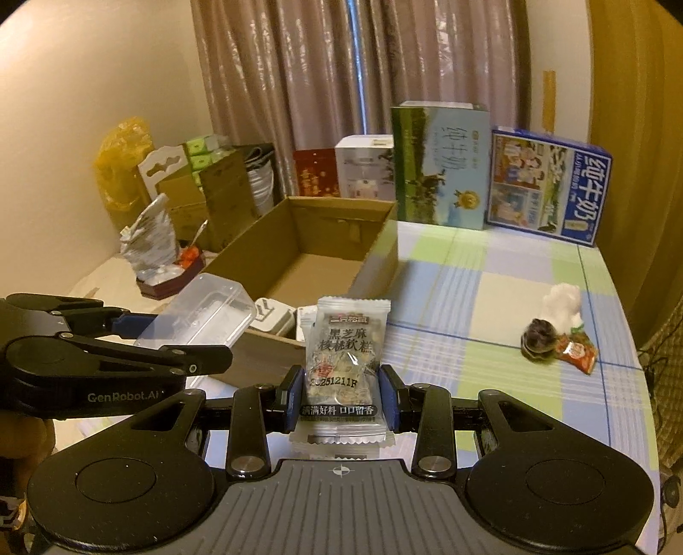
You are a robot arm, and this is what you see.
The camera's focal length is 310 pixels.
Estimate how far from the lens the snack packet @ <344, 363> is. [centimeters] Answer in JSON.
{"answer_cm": 13.6}
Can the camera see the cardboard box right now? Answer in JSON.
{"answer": true}
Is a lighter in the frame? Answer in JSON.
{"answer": false}
